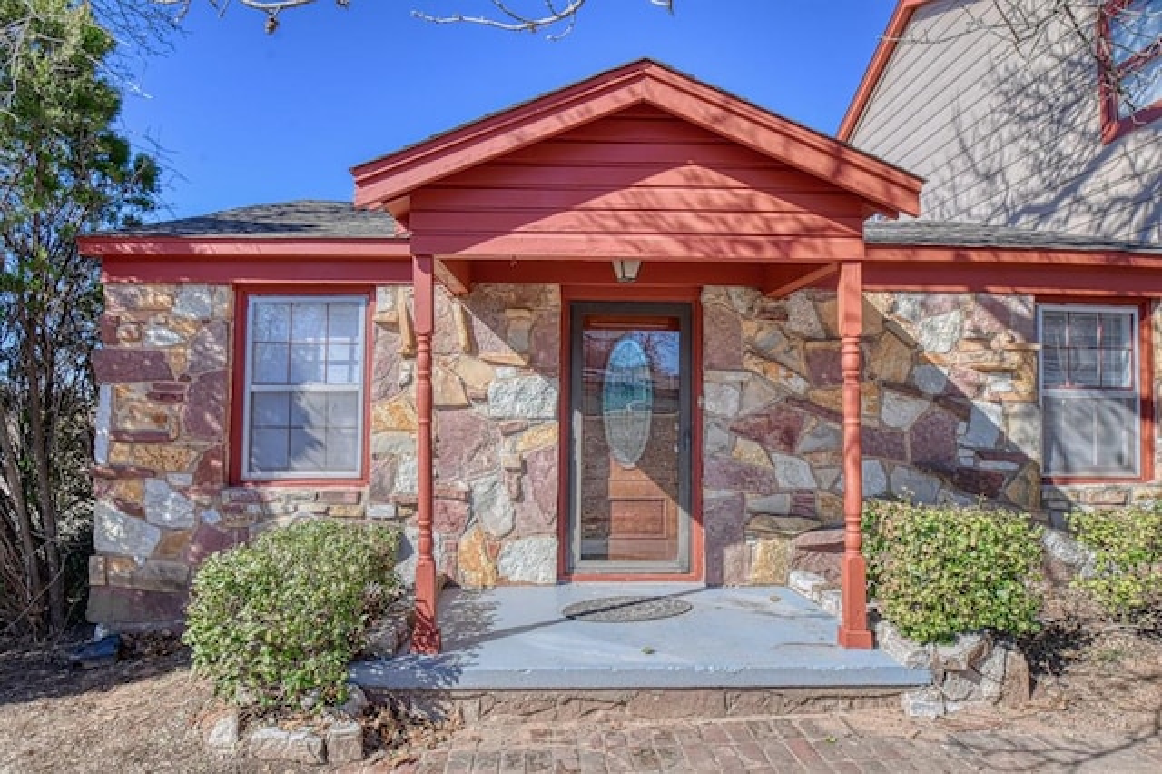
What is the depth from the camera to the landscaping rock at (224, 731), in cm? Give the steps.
Edge pixels: (229, 710), (228, 752)
Actual size across the line of sight: about 19.0 cm
Size in pixels = sqrt((229 - 228)^2 + (752 - 710)^2) = 42 px
Focal length: about 720 px
Depth = focal length * actual size / size in pixels = 720 * 19.0 / 42 = 325.7 cm
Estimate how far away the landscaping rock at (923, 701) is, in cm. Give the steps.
Edge pixels: (901, 703), (946, 703)
Actual size across the line of sight: about 22.4 cm
Size in pixels = 946 - 901 = 45 px
Depth = focal length * actual size / size in pixels = 720 * 22.4 / 45 = 358.4 cm
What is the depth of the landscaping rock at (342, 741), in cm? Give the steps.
Edge pixels: (345, 724), (345, 763)
Actual size across the line of sight: about 17.8 cm
Size in pixels = 763 - 724 = 39 px
Depth = focal length * actual size / size in pixels = 720 * 17.8 / 39 = 328.6 cm
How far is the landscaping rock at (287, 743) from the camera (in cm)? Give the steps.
Edge pixels: (248, 740), (325, 748)
Actual size across the line of sight: about 34.2 cm
Size in pixels = sqrt((325 - 248)^2 + (748 - 740)^2) = 77 px
Depth = focal length * actual size / size in pixels = 720 * 34.2 / 77 = 319.8 cm
